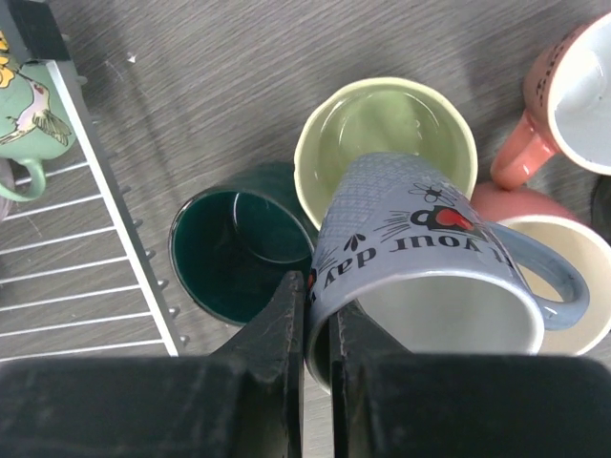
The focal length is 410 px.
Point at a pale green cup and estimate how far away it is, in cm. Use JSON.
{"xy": [387, 114], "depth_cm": 26.7}
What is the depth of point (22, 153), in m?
0.25
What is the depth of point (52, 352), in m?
0.41
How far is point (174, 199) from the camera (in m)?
0.32
